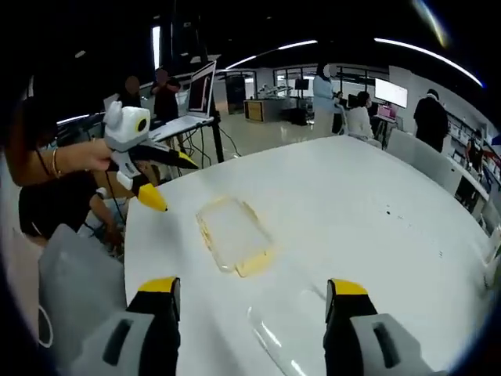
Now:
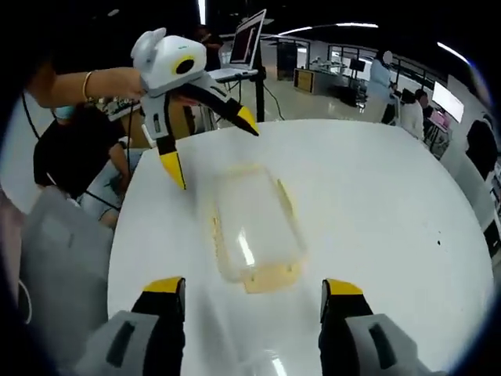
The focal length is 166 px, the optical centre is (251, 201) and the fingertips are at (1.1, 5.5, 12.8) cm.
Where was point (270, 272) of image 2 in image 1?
[253, 260]
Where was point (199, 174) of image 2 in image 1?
[182, 210]
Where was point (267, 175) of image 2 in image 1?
[235, 202]
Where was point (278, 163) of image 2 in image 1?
[244, 191]
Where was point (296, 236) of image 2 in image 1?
[264, 234]
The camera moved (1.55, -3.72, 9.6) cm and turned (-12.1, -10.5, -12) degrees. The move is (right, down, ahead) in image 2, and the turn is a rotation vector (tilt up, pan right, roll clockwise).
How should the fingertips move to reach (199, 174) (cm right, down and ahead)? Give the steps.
Same point in image 1: (182, 210)
Lens distortion: too large to triangulate
Depth by eye ≈ 30.0 cm
Right of the camera ≈ -9.9 cm
Down from the camera ≈ -5.1 cm
Offset = (right, down, depth) − fingertips = (-9.9, -5.1, 30.0) − (1.1, 5.5, 12.8) = (-11.0, -10.6, 17.2) cm
If I closed now, would that point be between the fingertips? no
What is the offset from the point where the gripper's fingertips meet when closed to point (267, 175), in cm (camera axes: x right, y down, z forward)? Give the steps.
Same point in image 1: (235, 202)
Lens distortion: small
Without the rotation = (235, 202) rotated by (12.1, 10.5, 12) degrees = (269, 166)
Disparity in y = 166 − 175 = -9 px, too small to triangulate
Depth by eye ≈ 28.5 cm
Right of the camera = (x − centre x) × depth / focal length = (267 − 251) × 28.5 / 166 = 2.7 cm
Down from the camera = (y − centre y) × depth / focal length = (175 − 201) × 28.5 / 166 = -4.5 cm
Offset = (right, down, depth) − fingertips = (2.7, -4.5, 28.5) − (1.1, 5.5, 12.8) = (1.6, -10.0, 15.7) cm
If I closed now, would that point be between the fingertips? no
